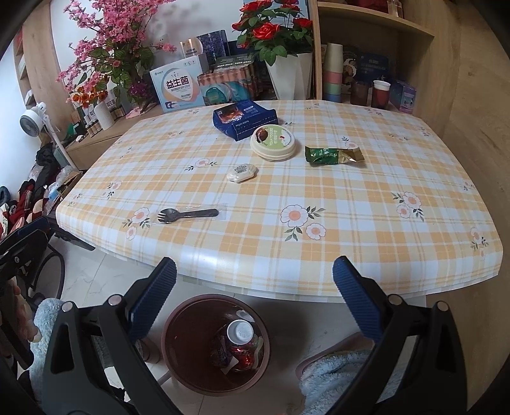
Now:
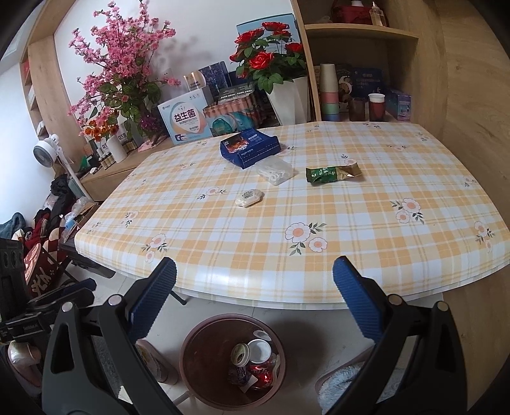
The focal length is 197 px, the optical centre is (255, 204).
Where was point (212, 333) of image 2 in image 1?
[195, 313]
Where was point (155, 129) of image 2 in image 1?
[145, 95]
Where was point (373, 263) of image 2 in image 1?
[372, 257]
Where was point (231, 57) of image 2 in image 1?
[234, 26]
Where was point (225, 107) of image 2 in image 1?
[221, 76]
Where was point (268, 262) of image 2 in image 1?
[261, 247]
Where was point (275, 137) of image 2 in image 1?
[273, 111]
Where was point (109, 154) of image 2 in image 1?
[96, 121]
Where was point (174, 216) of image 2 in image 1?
[159, 188]
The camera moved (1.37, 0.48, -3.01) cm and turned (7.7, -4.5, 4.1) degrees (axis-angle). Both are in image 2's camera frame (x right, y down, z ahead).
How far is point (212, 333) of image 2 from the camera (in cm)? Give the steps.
In image 1: (195, 313)
Lens distortion: too large to triangulate
Estimated depth ≈ 45.5 cm
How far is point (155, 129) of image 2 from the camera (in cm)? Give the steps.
In image 1: (145, 95)
Lens distortion: too large to triangulate
Estimated depth ≈ 106.9 cm
